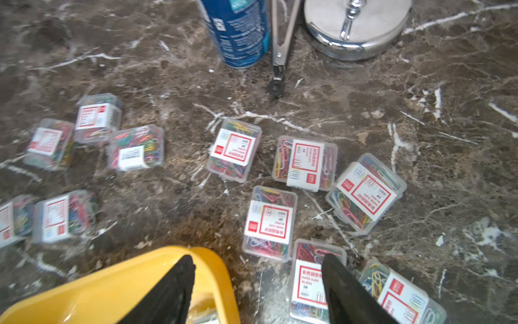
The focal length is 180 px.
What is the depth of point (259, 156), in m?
0.243
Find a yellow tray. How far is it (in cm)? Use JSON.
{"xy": [98, 298], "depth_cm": 22.8}
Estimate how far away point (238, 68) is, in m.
0.278
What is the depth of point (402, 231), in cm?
20.1
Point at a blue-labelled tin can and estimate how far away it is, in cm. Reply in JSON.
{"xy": [236, 19], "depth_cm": 20.5}
